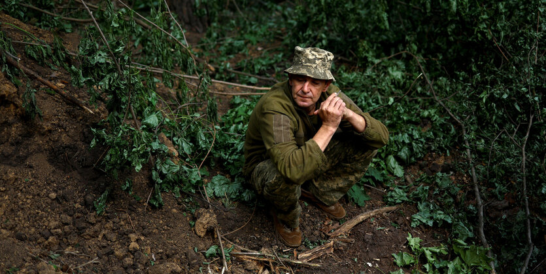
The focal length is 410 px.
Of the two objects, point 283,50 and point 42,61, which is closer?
point 42,61

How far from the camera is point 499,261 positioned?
11.1ft

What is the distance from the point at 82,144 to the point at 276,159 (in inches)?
64.9

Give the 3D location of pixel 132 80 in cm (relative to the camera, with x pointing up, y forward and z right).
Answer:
(43, 313, -108)

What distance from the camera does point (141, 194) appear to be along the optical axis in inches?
130

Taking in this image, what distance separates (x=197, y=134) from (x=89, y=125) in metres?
0.92

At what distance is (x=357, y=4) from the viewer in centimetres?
560

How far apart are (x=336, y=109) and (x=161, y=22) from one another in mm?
2073

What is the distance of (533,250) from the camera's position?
3291 mm

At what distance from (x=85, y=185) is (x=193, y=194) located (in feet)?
2.80

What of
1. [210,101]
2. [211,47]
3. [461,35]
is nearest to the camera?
[210,101]

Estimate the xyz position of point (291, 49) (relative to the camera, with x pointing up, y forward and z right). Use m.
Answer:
(1.29, 6.04, 0.27)

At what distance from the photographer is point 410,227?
12.2 ft

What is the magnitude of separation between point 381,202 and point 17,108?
3.27 m

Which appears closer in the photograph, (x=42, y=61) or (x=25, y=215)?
(x=25, y=215)

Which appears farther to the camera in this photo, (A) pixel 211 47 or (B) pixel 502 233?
(A) pixel 211 47

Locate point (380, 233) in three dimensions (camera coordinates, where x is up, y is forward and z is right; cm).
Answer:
(-86, 363, 96)

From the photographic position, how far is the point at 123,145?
117 inches

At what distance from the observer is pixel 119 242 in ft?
9.65

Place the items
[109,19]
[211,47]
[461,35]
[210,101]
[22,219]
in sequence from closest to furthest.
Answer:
1. [22,219]
2. [109,19]
3. [210,101]
4. [461,35]
5. [211,47]

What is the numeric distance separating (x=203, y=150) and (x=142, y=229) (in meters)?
1.02

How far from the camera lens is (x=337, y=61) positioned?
5887mm

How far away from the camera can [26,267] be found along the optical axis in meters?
2.47
